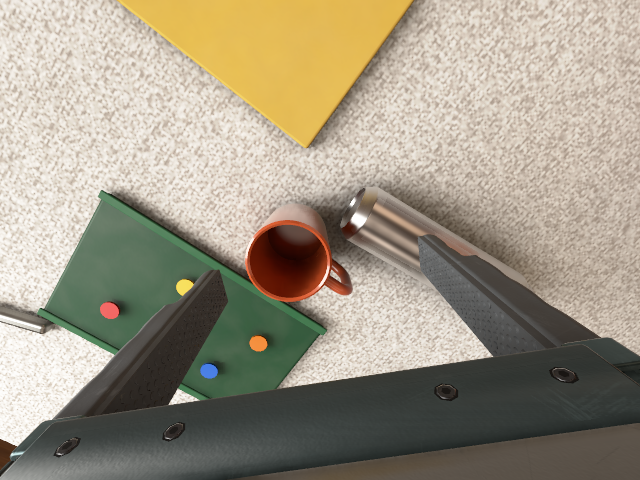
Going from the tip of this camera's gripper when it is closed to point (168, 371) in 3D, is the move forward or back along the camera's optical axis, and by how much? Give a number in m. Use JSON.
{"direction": "back", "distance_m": 0.076}

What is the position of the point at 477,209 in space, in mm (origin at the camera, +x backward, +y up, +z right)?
(-368, 35, 183)

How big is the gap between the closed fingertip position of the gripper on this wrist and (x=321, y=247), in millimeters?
152

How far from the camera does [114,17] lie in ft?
1.019

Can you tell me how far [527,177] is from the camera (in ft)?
1.176

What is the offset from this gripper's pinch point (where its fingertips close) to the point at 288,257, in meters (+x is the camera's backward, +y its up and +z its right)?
(-0.168, -0.001, -0.038)

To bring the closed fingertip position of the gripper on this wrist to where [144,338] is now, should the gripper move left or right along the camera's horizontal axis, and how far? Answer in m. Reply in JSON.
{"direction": "left", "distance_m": 0.073}

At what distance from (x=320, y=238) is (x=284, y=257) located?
0.115 metres

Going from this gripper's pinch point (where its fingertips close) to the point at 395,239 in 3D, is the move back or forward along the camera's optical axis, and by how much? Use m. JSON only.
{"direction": "forward", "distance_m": 0.103}

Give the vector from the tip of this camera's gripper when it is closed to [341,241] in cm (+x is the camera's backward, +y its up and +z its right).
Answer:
(-16.9, 1.8, 2.5)

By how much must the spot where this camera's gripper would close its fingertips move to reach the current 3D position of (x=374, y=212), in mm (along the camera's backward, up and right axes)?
(-97, 46, 52)

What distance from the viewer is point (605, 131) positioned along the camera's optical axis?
13.61 inches

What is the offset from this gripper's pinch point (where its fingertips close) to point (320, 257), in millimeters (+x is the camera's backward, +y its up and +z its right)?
(-131, 1, 0)

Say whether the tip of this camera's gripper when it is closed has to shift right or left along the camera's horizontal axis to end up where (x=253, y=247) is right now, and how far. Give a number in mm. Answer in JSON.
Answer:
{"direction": "left", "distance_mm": 60}

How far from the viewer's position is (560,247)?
38.2 centimetres

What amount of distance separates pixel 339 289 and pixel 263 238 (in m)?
0.101

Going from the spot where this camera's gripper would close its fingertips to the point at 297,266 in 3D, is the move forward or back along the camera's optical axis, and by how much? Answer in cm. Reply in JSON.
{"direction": "forward", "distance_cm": 15.1}

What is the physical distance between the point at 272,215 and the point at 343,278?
0.322ft

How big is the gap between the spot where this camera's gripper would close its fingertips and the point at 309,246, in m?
0.165

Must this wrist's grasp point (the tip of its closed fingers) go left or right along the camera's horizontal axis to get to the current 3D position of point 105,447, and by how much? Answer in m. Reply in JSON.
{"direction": "left", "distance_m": 0.046}
